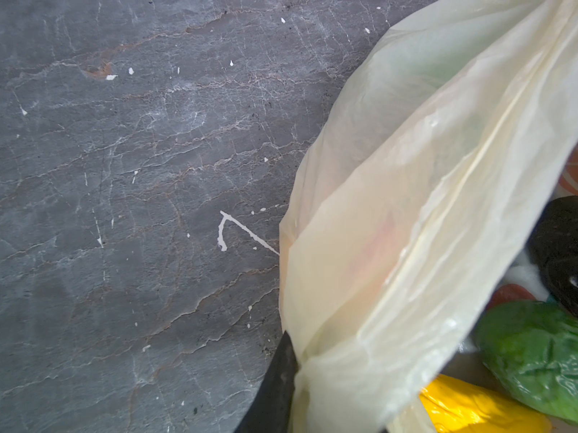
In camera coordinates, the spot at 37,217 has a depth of 176 mm.
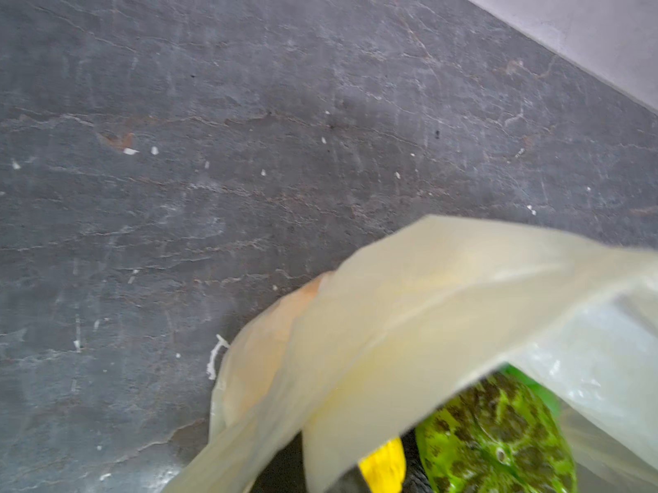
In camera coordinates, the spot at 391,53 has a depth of 264 mm.
